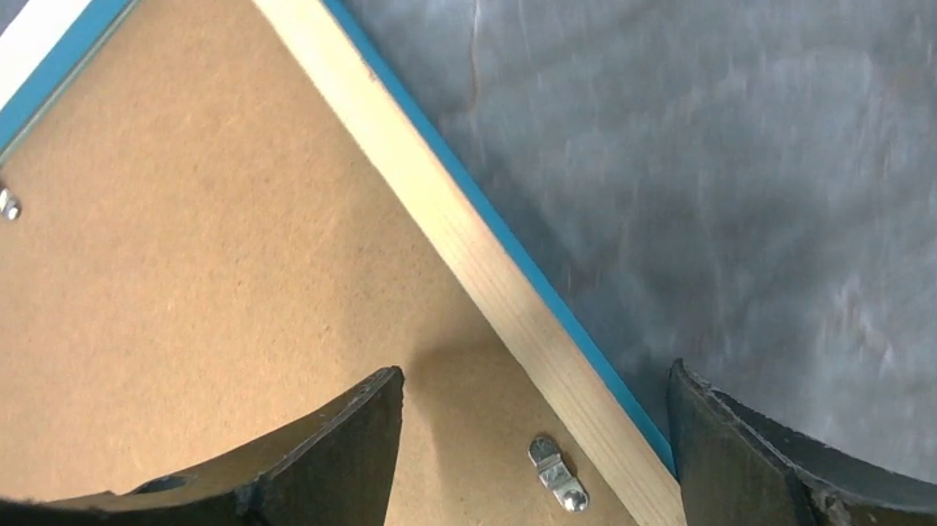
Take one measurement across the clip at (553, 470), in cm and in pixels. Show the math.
True size ≈ 2.4 cm
Edge pixels: (534, 439), (578, 510)
Apparent size = √((578 − 534)² + (510 − 439)²) = 84 px
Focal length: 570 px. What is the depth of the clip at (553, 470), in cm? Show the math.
Depth = focal length × true size / apparent size = 570 × 2.4 / 84 = 16.3 cm
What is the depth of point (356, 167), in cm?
16.4
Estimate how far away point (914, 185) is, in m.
0.14
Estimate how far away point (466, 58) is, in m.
0.16
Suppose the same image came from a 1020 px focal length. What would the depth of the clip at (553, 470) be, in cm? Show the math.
Depth = focal length × true size / apparent size = 1020 × 2.4 / 84 = 29.1 cm
